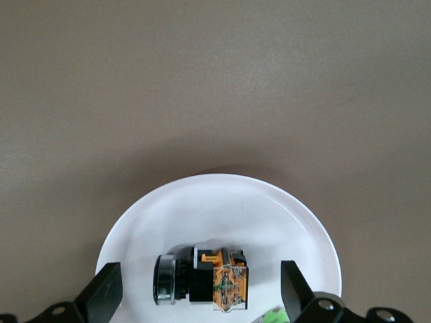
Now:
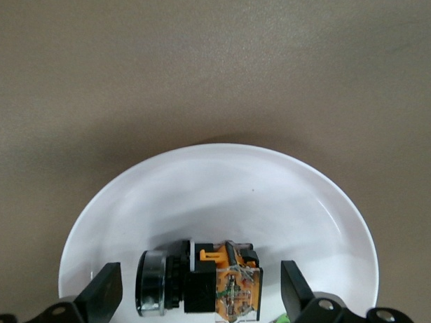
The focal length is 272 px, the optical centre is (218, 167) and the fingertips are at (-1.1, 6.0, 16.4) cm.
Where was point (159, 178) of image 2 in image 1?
[170, 199]
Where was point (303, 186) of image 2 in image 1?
[280, 205]
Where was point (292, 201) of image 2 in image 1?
[273, 216]
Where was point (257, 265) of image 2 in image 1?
[245, 265]
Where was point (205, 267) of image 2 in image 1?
[205, 266]
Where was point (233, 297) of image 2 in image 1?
[227, 289]
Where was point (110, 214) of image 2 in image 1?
[133, 227]
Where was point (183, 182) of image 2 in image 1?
[189, 202]
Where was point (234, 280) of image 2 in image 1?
[227, 276]
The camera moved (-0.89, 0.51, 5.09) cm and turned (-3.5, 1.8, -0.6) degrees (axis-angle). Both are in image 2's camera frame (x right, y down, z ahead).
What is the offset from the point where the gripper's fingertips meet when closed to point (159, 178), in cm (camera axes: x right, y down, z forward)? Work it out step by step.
Same point in image 1: (170, 199)
Lens distortion: small
Corrected for the turn = (170, 199) rotated by (3.5, -1.8, 0.6) degrees = (161, 182)
Shift in y = 182 - 178 = 4 px, too small to triangulate
Depth by eye ≈ 15.2 cm
Right of the camera = (x - centre x) * depth / focal length = (159 - 218) * 15.2 / 272 = -3.3 cm
Down from the camera = (y - centre y) * depth / focal length = (178 - 167) * 15.2 / 272 = 0.6 cm
Offset = (right, down, depth) - fingertips = (-3.3, 0.6, 15.2) - (-1.1, 6.0, 16.4) = (-2.2, -5.4, -1.2) cm
Between the fingers? no
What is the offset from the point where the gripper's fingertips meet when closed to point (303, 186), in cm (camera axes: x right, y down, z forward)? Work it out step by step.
Same point in image 1: (280, 205)
Lens distortion: small
Corrected for the turn = (280, 205) rotated by (3.5, -1.8, 0.6) degrees = (270, 189)
Shift in x = 270 - 303 = -33 px
Pixels from centre = 270 - 218 = 52 px
Depth = (focal length * move right - pixels from centre * move ahead) / shift = (272 * (-0.89) - 52 * 5.09) / (-33) = (-242.08 - 264.68) / (-33) = -506.76 / (-33) = 15.4 cm
Right of the camera = (x - centre x) * depth / focal length = (303 - 218) * 15.4 / 272 = 4.8 cm
Down from the camera = (y - centre y) * depth / focal length = (186 - 167) * 15.4 / 272 = 1.1 cm
Offset = (right, down, depth) - fingertips = (4.8, 1.1, 15.4) - (-1.1, 6.0, 16.4) = (5.9, -4.9, -1.0) cm
Between the fingers? no
